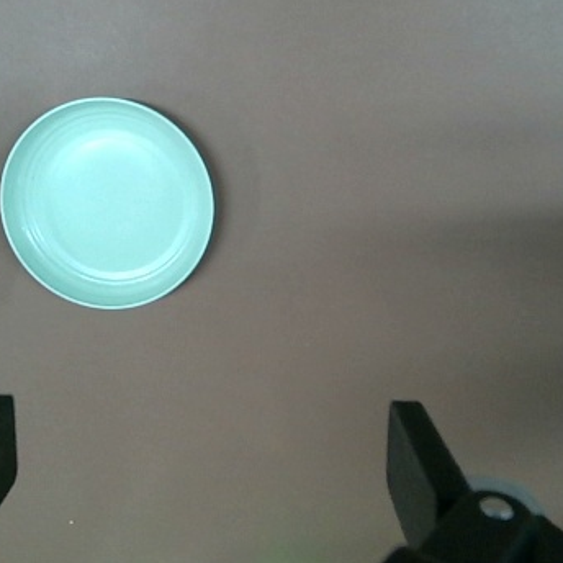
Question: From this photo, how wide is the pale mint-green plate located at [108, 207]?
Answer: 19.8 centimetres

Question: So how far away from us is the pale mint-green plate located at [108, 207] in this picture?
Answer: 60.5 centimetres

